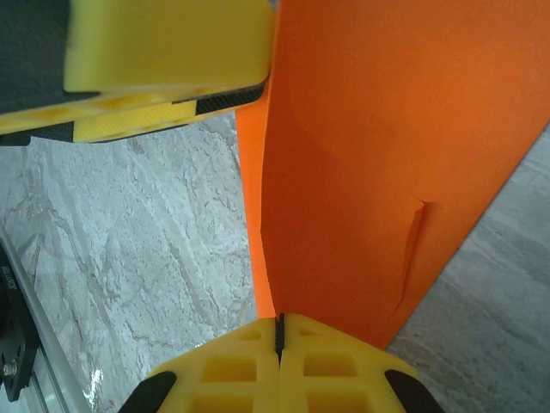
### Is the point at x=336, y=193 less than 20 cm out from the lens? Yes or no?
yes

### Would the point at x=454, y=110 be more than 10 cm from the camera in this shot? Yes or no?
no

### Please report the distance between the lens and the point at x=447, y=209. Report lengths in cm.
9 cm, roughly.

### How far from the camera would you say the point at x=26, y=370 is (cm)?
I'd estimate 29 cm.

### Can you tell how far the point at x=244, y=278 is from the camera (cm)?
It's about 13 cm away.

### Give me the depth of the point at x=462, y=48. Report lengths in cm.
The camera is 8 cm from the point at x=462, y=48.

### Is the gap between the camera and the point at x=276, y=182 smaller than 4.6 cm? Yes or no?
no

